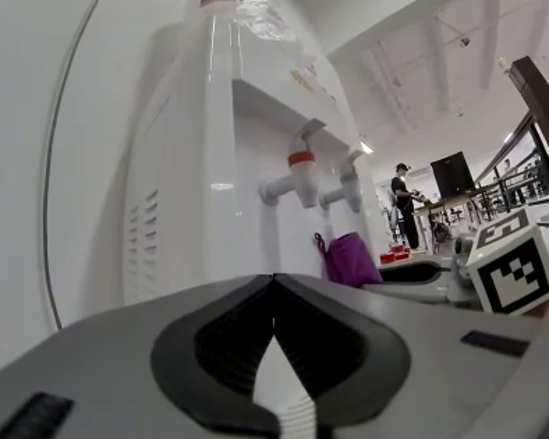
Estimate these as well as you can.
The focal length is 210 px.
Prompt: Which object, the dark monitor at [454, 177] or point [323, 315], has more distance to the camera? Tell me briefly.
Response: The dark monitor at [454, 177] is farther.

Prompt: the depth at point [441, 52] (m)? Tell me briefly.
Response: Its depth is about 2.40 m.

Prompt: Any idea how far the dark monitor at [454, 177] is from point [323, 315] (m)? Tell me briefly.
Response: Approximately 2.88 m.

